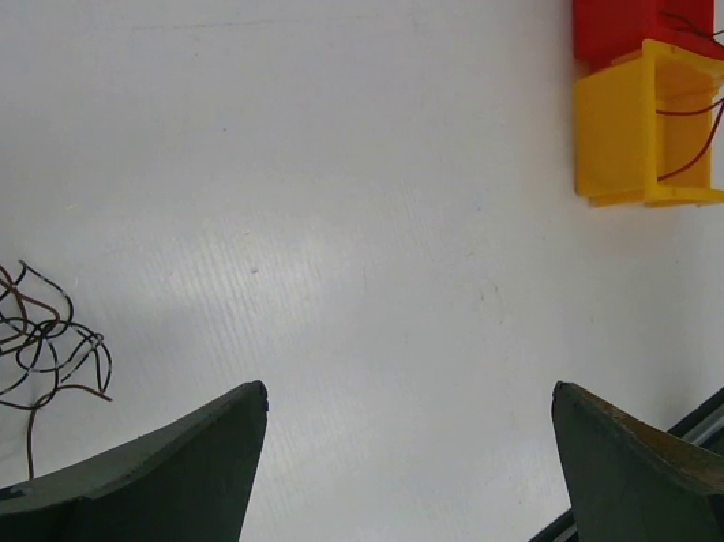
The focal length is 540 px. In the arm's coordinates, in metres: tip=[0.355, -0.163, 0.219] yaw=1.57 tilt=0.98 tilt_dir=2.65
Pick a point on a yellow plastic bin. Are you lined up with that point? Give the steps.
Yellow plastic bin: at (630, 146)
Spot straight below the gripper: (213, 343)
Offset right in the picture ≈ 0.307 m
Offset up in the picture ≈ 0.148 m
Picture right, in the arm's axes = (cos(yaw), sin(yaw)) = (cos(1.57), sin(1.57)) = (0.001, 1.000)
Picture up, in the arm's axes = (-sin(yaw), cos(yaw)) = (-1.000, 0.001)
Move = offset right · picture right + offset up · picture up = 0.307 · (0.001, 1.000) + 0.148 · (-1.000, 0.001) = (-0.148, 0.307) m
Goal = tip + move = (0.355, -0.163) + (-0.148, 0.307) = (0.207, 0.144) m
Length of the move = √((-0.148)² + 0.307²) = 0.341 m
Lined up (within 0.02 m)? 0.341 ≥ 0.02, so no
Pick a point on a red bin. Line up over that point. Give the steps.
Red bin: at (611, 25)
Spot straight below the gripper: (213, 343)
Offset right in the picture ≈ 0.302 m
Offset up in the picture ≈ 0.248 m
Picture right, in the arm's axes = (cos(yaw), sin(yaw)) = (cos(1.57), sin(1.57)) = (0.001, 1.000)
Picture up, in the arm's axes = (-sin(yaw), cos(yaw)) = (-1.000, 0.001)
Move = offset right · picture right + offset up · picture up = 0.302 · (0.001, 1.000) + 0.248 · (-1.000, 0.001) = (-0.248, 0.302) m
Goal = tip + move = (0.355, -0.163) + (-0.248, 0.302) = (0.107, 0.139) m
Length of the move = √((-0.248)² + 0.302²) = 0.391 m
Lined up before the move (within 0.02 m)? 0.391 ≥ 0.02, so no
